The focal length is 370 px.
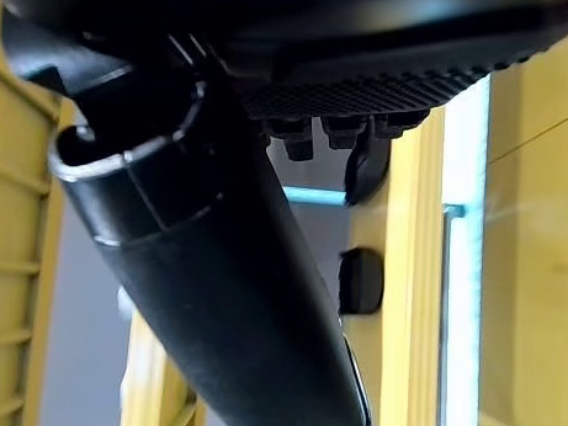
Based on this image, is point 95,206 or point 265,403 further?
point 265,403

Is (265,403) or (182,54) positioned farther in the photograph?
(265,403)

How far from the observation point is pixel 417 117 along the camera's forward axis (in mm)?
106

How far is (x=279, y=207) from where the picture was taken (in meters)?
0.074

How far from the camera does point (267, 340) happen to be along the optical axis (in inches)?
2.98

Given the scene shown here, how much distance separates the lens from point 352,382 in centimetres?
9.6

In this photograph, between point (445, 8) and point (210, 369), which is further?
point (210, 369)

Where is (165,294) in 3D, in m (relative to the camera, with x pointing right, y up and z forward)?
(-0.021, -0.015, 0.067)

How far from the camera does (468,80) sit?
0.064 m

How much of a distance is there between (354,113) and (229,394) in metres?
0.069

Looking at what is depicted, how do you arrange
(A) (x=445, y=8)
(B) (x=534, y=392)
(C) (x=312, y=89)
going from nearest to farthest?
(A) (x=445, y=8)
(C) (x=312, y=89)
(B) (x=534, y=392)

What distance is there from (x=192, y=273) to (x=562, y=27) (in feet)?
0.214

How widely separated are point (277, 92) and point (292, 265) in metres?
0.033

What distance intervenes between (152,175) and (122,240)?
0.013m

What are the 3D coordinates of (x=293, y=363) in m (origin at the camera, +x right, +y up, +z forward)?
(0.002, -0.034, 0.080)

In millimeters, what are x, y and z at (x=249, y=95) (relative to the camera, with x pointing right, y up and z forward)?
(-7, 22, 74)

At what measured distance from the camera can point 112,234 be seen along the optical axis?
6.3 centimetres

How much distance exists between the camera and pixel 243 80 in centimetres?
6.7

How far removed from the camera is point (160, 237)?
62 millimetres

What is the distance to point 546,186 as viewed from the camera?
80.0 centimetres

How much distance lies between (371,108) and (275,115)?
0.021 meters

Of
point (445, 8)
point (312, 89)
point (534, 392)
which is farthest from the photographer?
point (534, 392)
